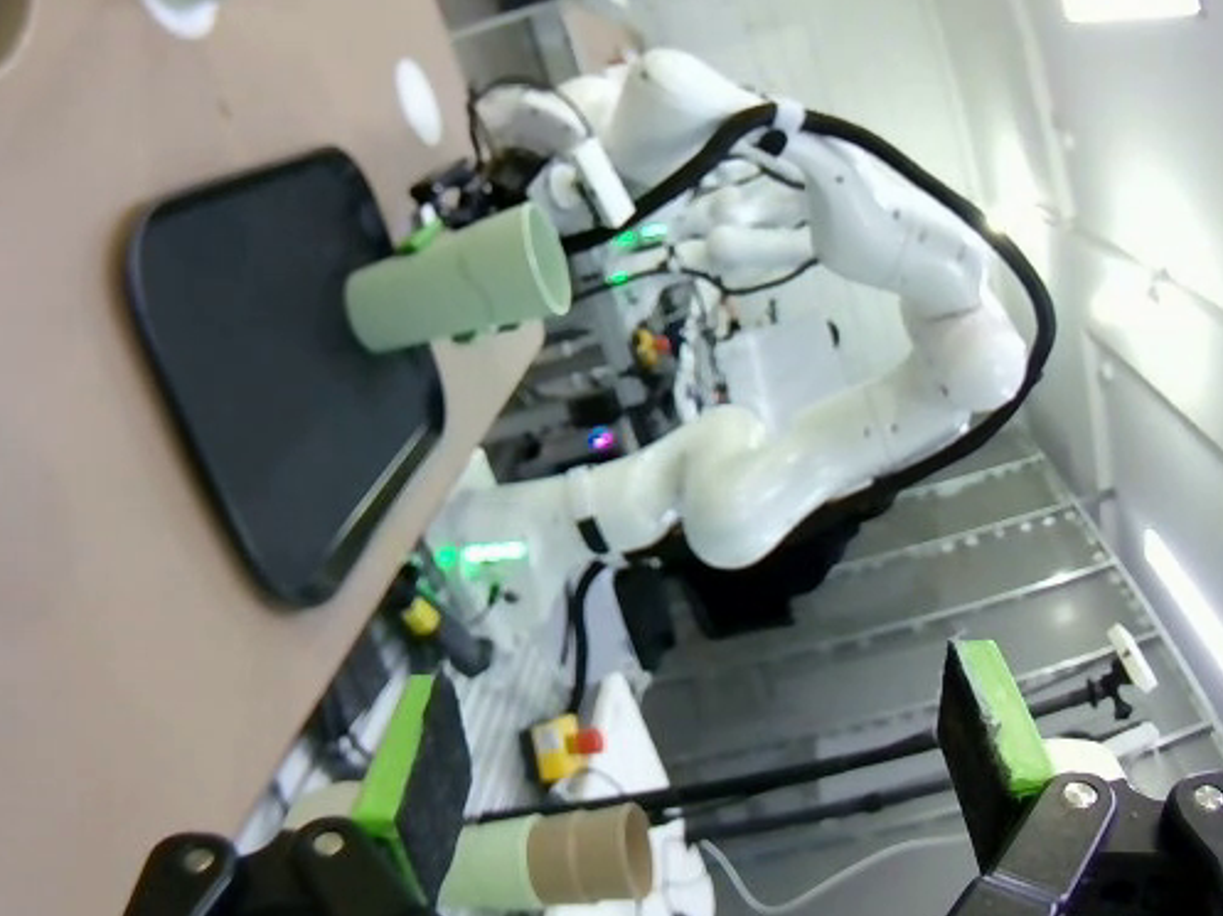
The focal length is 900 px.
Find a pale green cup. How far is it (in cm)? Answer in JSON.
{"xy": [493, 272], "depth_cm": 64.5}
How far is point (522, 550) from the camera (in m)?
1.055
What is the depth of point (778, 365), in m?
2.652
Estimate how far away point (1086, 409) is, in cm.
413.6
